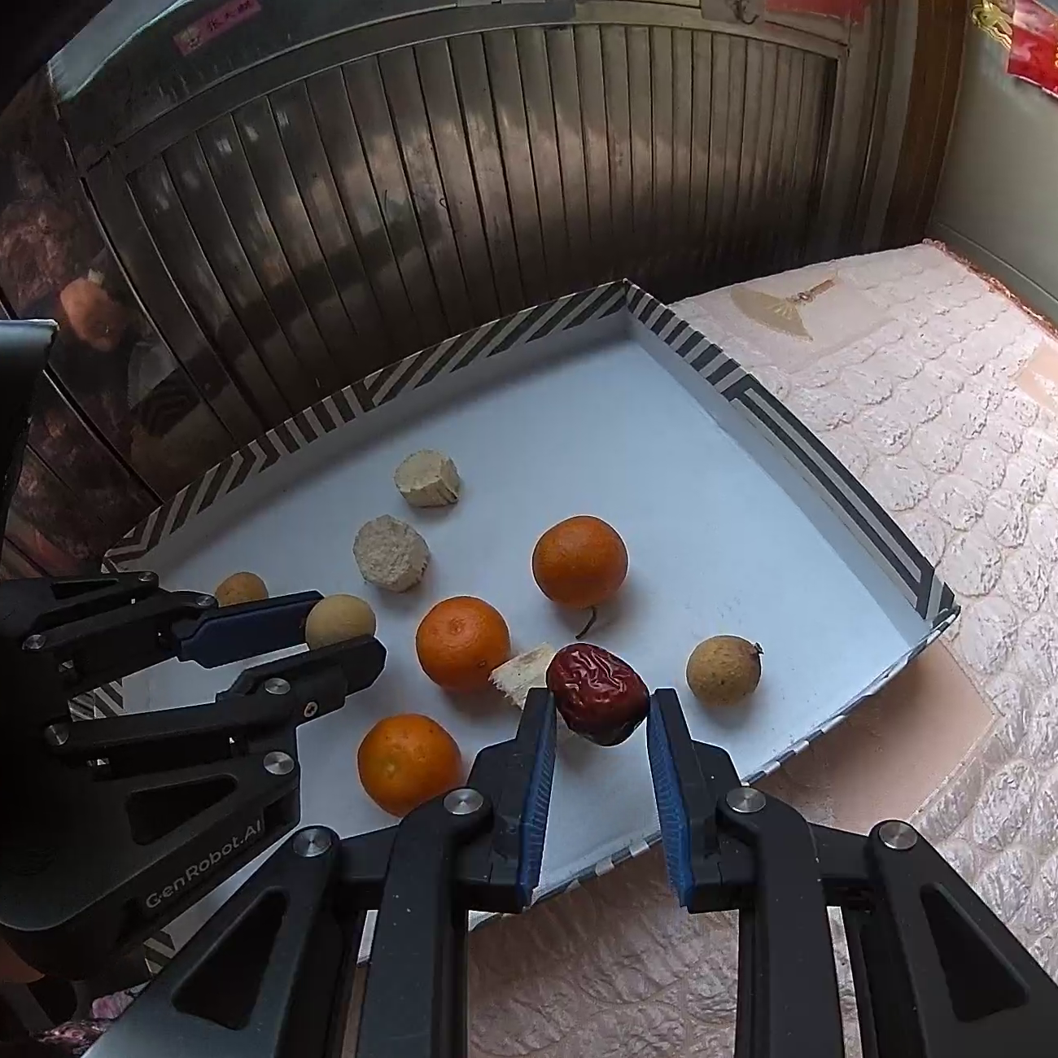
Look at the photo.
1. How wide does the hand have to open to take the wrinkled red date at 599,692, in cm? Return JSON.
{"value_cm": 2.7}
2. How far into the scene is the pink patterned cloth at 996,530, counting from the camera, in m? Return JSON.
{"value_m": 0.190}
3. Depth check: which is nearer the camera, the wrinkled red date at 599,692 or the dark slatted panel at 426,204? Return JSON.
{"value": "wrinkled red date"}
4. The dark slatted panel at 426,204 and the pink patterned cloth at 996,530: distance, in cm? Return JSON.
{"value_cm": 38.1}
